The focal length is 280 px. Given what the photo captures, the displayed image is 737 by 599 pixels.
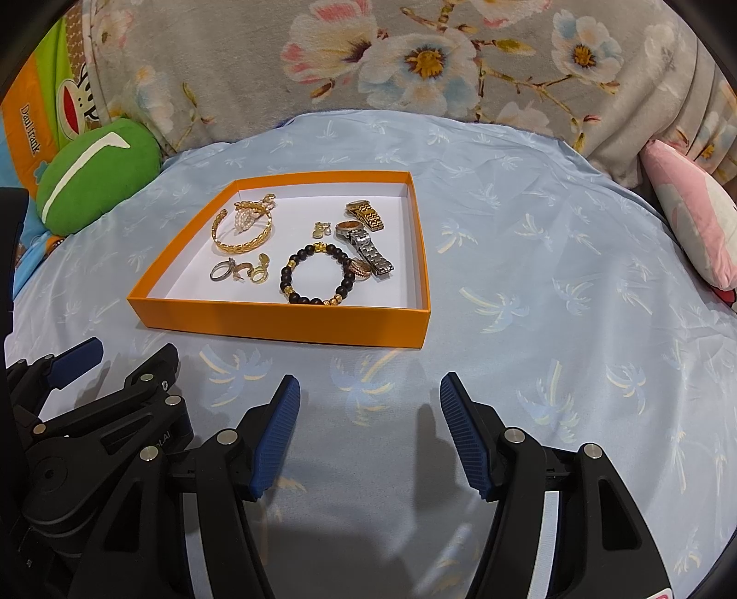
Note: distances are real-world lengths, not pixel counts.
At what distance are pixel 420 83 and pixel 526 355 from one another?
19.46 inches

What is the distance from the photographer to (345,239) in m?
0.242

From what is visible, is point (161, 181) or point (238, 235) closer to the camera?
point (238, 235)

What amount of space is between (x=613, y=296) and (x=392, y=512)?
0.252m

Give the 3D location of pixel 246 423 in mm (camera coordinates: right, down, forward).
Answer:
(-41, 38, 83)

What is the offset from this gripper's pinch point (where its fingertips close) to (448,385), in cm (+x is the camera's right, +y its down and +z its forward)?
(3.0, -0.7, -2.2)

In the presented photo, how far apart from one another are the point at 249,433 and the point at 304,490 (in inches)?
2.01

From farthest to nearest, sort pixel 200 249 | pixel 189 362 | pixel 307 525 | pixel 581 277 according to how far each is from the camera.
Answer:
pixel 200 249, pixel 581 277, pixel 189 362, pixel 307 525

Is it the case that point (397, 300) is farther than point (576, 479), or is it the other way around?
point (397, 300)

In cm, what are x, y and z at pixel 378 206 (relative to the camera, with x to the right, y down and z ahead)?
(0.9, -10.8, 28.4)

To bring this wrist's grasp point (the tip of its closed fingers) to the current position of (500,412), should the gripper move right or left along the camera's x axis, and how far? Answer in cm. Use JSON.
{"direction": "right", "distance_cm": 6.7}

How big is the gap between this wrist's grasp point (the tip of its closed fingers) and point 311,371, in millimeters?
41

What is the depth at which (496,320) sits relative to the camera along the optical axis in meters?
0.174

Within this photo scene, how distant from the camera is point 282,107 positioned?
44.6 centimetres

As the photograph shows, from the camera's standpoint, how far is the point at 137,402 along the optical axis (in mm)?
84

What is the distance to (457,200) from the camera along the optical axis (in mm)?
296

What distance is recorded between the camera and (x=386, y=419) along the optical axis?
133 millimetres

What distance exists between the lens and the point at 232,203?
290mm

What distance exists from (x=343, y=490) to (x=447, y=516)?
0.048 metres

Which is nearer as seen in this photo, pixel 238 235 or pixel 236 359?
pixel 236 359

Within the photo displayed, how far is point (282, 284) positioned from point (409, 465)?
142 millimetres

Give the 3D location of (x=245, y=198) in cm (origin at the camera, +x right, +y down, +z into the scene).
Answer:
(-15.2, -13.6, 30.4)

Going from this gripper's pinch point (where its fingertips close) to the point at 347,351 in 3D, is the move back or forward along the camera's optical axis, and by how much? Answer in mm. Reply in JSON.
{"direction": "forward", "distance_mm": 32}

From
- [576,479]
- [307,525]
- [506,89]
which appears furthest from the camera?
[506,89]

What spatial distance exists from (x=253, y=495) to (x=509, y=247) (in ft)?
0.838

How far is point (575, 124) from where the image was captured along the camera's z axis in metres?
0.367

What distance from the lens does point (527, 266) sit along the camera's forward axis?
0.695 ft
